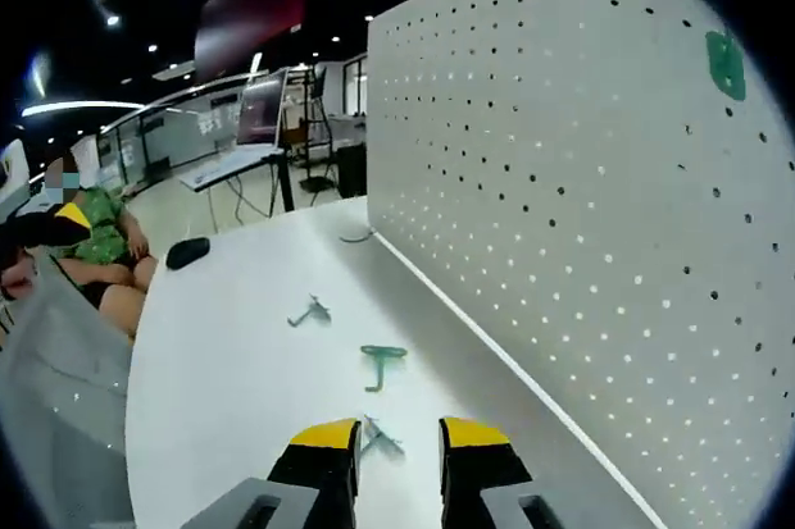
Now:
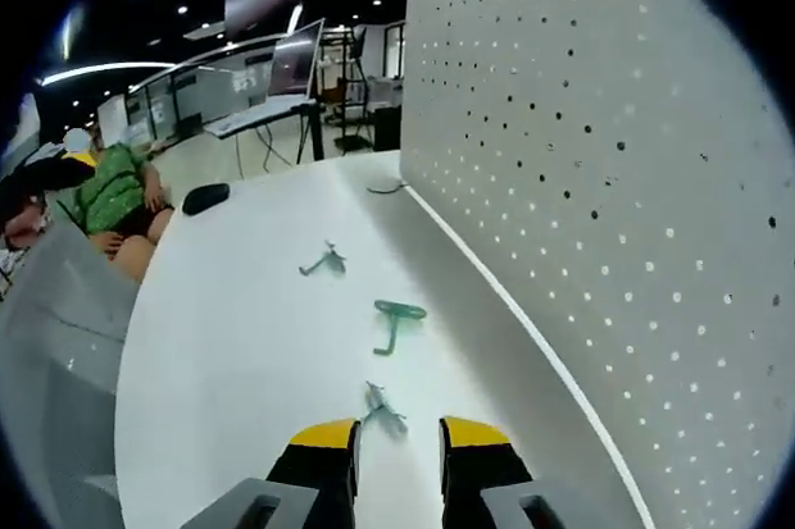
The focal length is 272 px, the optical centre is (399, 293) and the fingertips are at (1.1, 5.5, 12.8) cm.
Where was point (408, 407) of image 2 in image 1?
[402, 433]
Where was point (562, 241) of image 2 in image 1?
[519, 276]
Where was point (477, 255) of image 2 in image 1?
[447, 294]
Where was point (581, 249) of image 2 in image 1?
[536, 282]
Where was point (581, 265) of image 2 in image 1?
[538, 295]
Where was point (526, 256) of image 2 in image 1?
[489, 292]
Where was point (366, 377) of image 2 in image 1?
[362, 411]
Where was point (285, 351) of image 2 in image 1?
[284, 396]
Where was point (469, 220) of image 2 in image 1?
[437, 264]
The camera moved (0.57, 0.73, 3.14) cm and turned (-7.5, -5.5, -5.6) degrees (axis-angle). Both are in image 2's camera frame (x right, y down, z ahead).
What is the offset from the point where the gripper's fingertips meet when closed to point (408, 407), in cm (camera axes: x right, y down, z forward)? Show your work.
Match in image 1: (402, 433)
Lens distortion: too large to triangulate
Depth ~ 18.1 cm
Right of the camera ~ 0.7 cm
Down from the camera ~ 8.1 cm
Offset = (right, down, depth) - fingertips = (0.7, 8.1, 18.1) - (1.1, 5.5, 12.8) = (-0.4, 2.6, 5.3) cm
Between the fingers? no
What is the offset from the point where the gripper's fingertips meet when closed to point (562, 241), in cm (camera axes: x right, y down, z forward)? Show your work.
Match in image 1: (519, 276)
Lens distortion: too large to triangulate
Depth ~ 17.1 cm
Right of the camera ~ 12.0 cm
Down from the camera ~ -3.9 cm
Offset = (right, down, depth) - fingertips = (12.0, -3.9, 17.1) - (1.1, 5.5, 12.8) = (10.9, -9.4, 4.3) cm
Between the fingers? no
